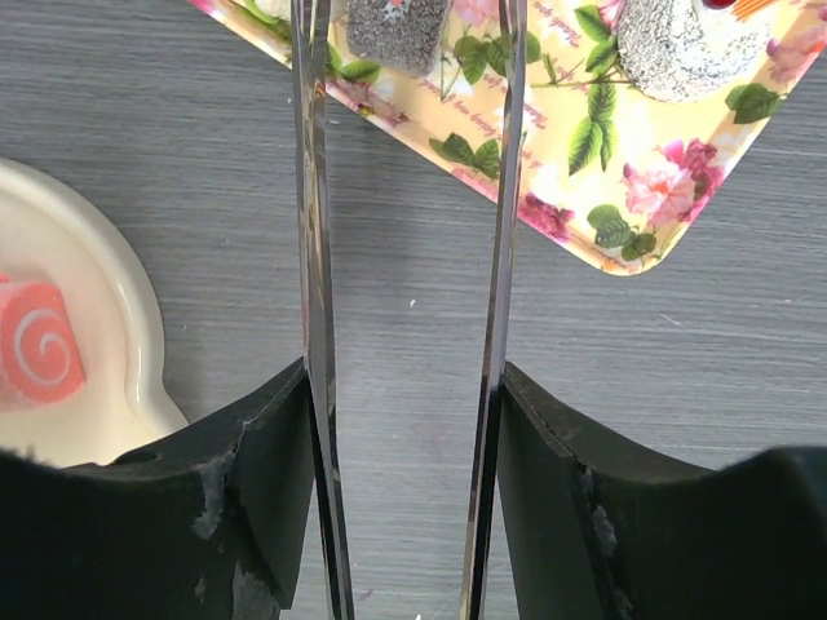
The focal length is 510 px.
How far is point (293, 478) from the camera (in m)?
0.111
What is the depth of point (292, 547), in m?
0.111
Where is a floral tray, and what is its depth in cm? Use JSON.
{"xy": [624, 167], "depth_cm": 23.2}
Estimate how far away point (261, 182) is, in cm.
23.3
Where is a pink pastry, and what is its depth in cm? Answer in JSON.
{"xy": [41, 367], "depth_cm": 22.1}
